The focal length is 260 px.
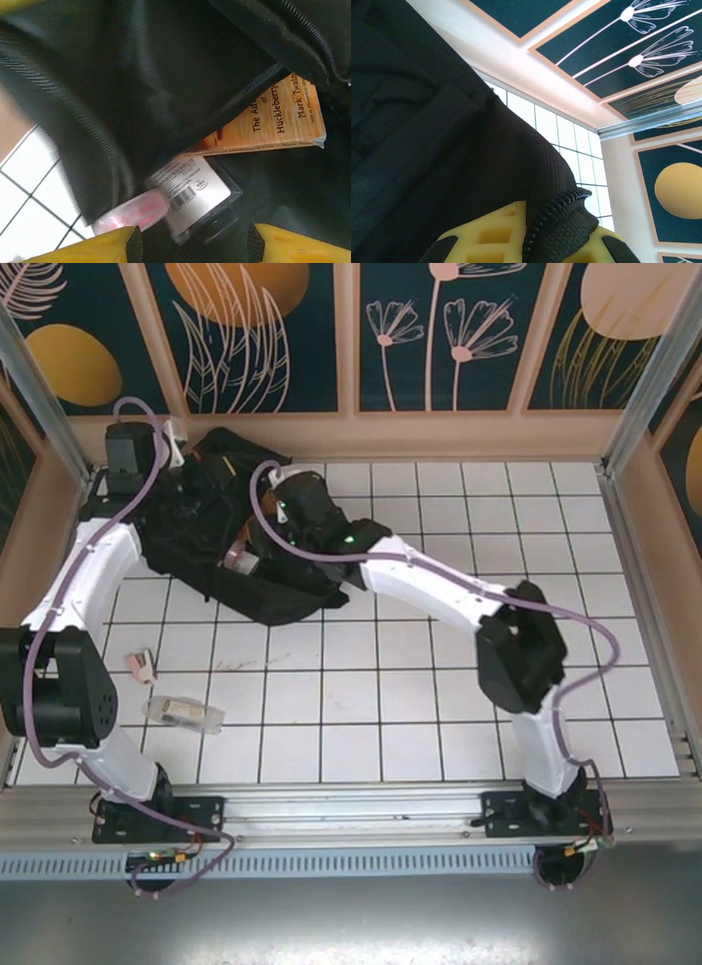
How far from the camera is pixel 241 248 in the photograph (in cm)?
25.6

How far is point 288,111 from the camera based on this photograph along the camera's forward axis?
27.3 cm

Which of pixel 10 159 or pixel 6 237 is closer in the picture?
pixel 6 237

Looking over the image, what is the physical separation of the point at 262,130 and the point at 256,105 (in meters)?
0.032

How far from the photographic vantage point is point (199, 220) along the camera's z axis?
0.280 metres

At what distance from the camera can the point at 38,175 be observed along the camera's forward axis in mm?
412

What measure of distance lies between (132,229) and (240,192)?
21.4 centimetres

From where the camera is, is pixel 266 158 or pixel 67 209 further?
pixel 67 209

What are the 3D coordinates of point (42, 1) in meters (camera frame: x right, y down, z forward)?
(-0.041, -0.040, 0.084)

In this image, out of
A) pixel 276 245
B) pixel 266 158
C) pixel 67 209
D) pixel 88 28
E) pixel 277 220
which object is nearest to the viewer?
pixel 276 245

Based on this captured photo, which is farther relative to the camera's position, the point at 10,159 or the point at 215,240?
the point at 10,159

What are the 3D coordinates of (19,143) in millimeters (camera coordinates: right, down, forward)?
(-274, 21, 467)

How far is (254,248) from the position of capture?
85 mm

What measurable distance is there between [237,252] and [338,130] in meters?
0.173

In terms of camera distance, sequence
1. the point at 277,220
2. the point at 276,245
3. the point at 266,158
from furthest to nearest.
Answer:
the point at 266,158 > the point at 277,220 > the point at 276,245

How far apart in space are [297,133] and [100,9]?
0.221 metres

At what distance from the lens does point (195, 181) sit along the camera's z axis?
29.9 centimetres

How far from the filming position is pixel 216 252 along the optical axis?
0.261 m

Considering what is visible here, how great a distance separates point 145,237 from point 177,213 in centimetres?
4.6

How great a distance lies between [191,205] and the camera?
0.289 m

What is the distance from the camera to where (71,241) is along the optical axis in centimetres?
33.4

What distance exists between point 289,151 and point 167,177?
5.65 inches

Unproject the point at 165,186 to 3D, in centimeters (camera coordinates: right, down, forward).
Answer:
(-1.1, 6.5, 30.7)
